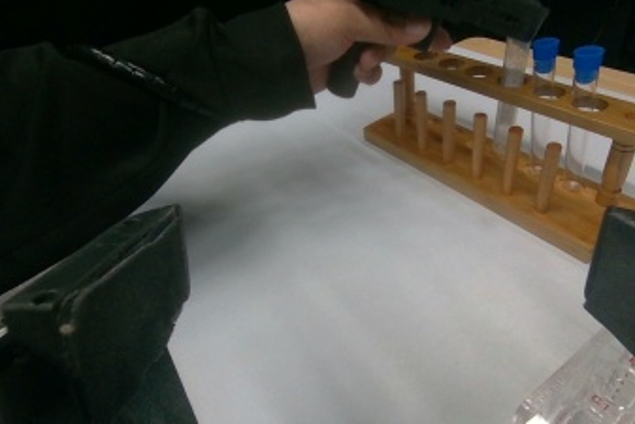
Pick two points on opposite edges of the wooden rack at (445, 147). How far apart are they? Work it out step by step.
True size ≈ 19.3 cm
Edges: (394, 99), (623, 185)
Apparent size = √((623 - 394)² + (185 - 99)²) = 245 px
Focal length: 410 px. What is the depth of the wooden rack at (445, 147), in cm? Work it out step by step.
Depth = focal length · true size / apparent size = 410 · 19.3 / 245 = 32.3 cm
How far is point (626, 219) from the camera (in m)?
0.077
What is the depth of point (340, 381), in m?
0.238
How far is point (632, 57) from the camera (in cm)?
148.0
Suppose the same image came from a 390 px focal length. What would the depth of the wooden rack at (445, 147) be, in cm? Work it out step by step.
Depth = focal length · true size / apparent size = 390 · 19.3 / 245 = 30.7 cm
